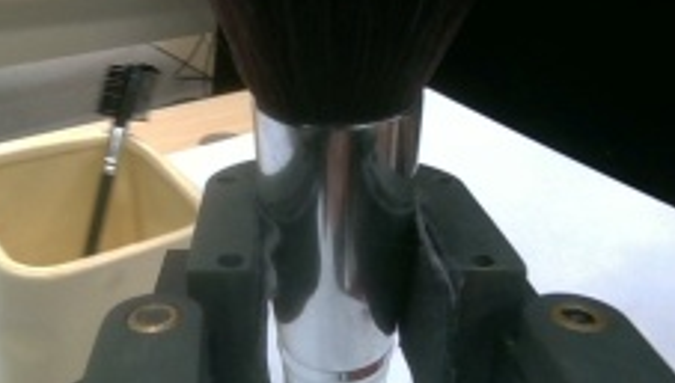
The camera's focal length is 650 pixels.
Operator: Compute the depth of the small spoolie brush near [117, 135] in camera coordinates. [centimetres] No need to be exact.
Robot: 26 cm
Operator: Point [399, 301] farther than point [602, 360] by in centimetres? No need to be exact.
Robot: 3 cm
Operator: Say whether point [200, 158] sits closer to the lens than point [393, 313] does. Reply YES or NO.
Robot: NO
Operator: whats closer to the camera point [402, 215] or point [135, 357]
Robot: point [135, 357]
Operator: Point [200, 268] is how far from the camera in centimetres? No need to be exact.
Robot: 8 cm
